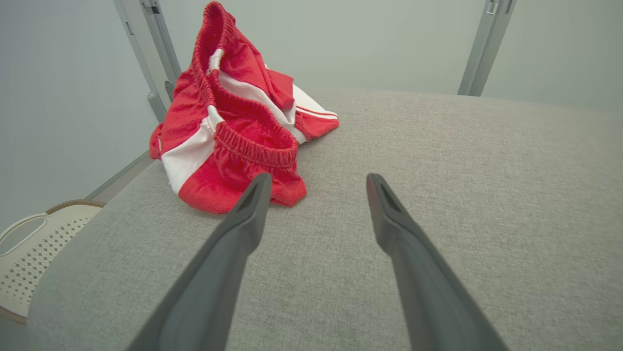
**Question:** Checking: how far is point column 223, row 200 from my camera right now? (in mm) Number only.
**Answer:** 210

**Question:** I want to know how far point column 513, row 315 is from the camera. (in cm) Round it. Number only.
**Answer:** 15

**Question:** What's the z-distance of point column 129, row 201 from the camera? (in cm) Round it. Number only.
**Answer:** 25

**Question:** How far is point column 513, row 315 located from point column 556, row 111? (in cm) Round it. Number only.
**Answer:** 37

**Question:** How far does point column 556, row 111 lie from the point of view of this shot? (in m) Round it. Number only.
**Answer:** 0.36

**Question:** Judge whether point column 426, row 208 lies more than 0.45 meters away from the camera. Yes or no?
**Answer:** No.

